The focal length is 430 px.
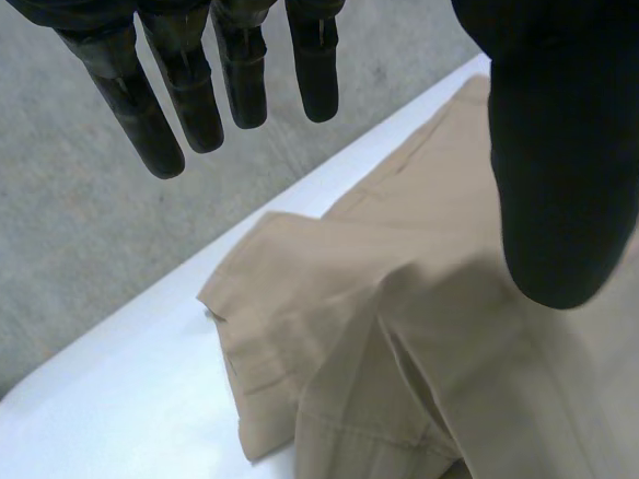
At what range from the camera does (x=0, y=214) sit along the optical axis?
581mm

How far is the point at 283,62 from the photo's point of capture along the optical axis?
685mm

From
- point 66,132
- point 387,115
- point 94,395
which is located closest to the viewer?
point 94,395

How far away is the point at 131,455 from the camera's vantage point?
319mm

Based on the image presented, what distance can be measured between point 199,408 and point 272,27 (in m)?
0.57

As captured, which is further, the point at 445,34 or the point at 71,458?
the point at 445,34

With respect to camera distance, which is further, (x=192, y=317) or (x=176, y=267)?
(x=176, y=267)

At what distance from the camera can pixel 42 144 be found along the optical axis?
0.58m

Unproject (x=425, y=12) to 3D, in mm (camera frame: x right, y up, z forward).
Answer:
(186, 400, 759)

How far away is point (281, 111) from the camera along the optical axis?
69.8 cm

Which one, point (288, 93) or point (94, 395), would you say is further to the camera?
point (288, 93)

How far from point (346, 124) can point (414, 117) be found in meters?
0.12

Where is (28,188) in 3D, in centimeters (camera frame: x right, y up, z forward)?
(-39.8, 7.0, 58.7)

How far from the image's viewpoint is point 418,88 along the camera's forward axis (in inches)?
30.81

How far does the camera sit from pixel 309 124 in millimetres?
719

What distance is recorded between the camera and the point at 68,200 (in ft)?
1.99

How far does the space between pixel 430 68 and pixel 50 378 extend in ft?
2.56

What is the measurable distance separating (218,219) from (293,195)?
127 mm

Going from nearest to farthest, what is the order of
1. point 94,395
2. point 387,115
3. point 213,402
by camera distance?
point 213,402 → point 94,395 → point 387,115

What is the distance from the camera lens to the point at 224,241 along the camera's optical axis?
0.67 metres

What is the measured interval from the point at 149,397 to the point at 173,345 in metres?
0.08

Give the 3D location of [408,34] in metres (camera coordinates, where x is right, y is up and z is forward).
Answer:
(0.156, 0.359, 0.756)

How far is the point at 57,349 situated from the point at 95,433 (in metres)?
0.33
